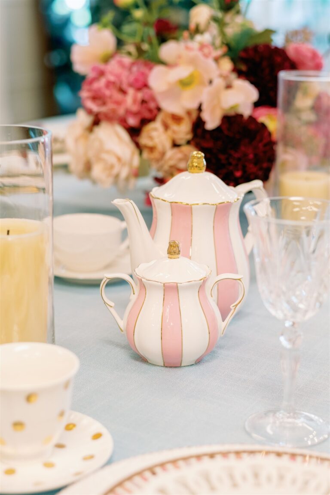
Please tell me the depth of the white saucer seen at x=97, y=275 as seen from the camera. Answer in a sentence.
Along the camera's viewing axis, the white saucer seen at x=97, y=275 is 1.57 m out.
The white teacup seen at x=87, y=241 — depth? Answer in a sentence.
Seen from the camera, the white teacup seen at x=87, y=241 lies at a depth of 1.57 m.
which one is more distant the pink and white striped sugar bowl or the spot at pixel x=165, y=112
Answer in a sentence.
Of the pair the pink and white striped sugar bowl and the spot at pixel x=165, y=112, the one farther out is the spot at pixel x=165, y=112.
